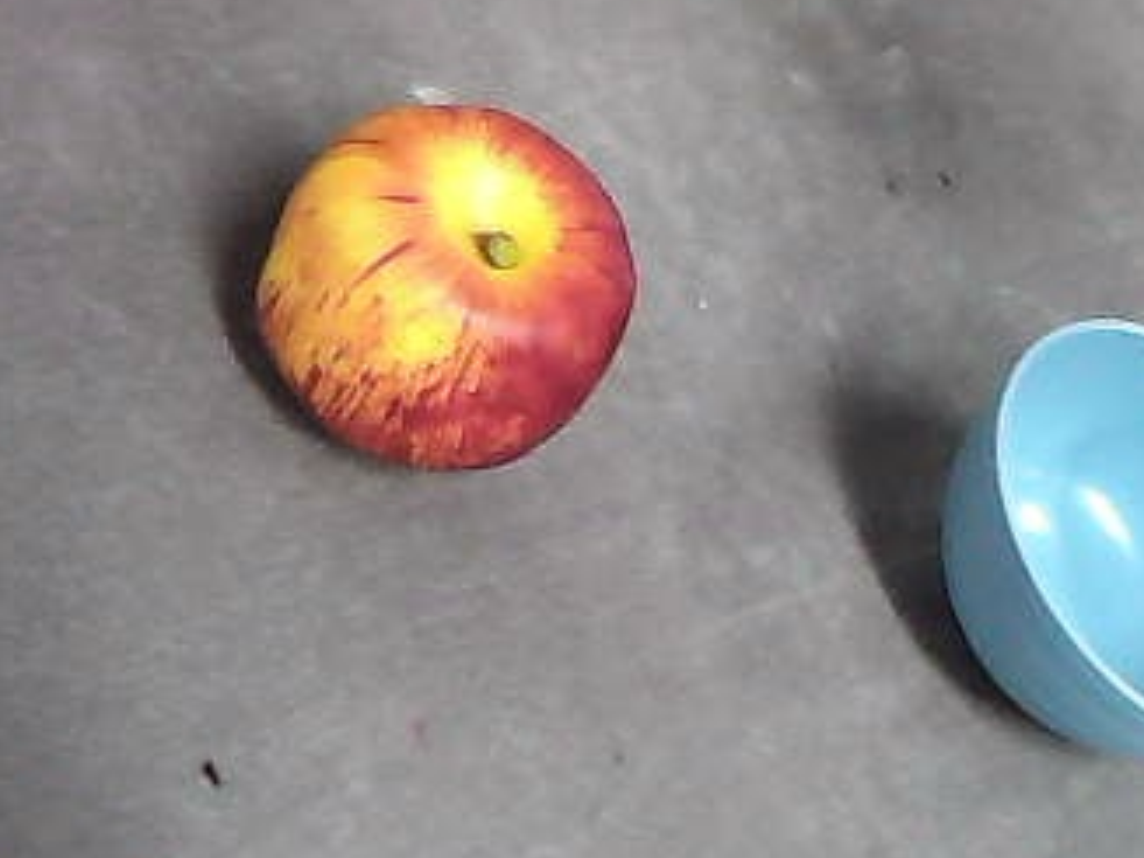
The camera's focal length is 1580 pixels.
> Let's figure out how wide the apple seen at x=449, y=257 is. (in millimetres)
72 millimetres.
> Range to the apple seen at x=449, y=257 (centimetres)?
31.3 centimetres.
